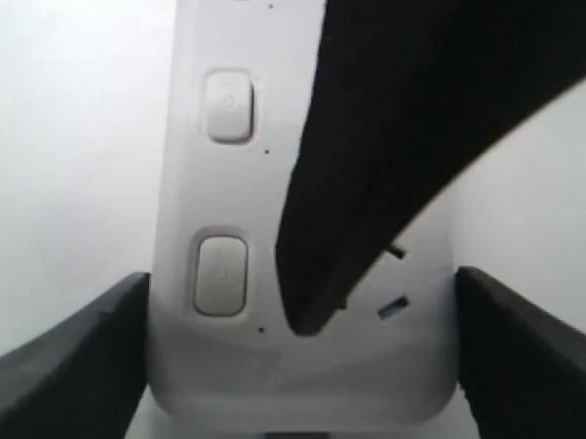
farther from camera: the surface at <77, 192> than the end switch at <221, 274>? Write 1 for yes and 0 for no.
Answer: 1
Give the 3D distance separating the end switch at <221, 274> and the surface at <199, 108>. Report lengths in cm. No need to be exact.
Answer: 4 cm
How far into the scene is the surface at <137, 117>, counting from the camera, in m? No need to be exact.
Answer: 0.14 m
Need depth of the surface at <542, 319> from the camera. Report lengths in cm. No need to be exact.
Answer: 9 cm
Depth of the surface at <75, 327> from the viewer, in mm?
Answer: 88 mm
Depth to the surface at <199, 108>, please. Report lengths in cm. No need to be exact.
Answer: 11 cm
